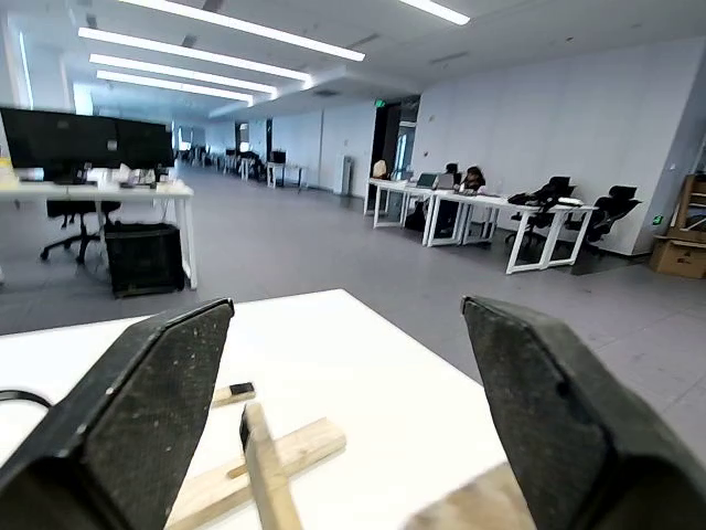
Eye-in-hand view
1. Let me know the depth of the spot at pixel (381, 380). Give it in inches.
18.8 inches
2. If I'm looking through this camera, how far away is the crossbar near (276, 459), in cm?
16.8 centimetres
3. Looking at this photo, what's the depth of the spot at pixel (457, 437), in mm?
386 millimetres
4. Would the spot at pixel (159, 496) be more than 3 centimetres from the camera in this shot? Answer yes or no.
Yes
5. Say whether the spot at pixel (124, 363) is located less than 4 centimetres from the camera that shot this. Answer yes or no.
No
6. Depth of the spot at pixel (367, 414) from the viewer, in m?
0.414 metres
